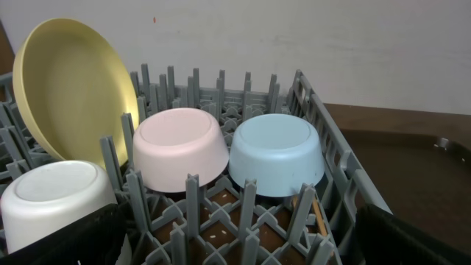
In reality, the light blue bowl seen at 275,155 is ten centimetres wide.
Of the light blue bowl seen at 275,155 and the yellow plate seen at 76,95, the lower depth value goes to the light blue bowl.
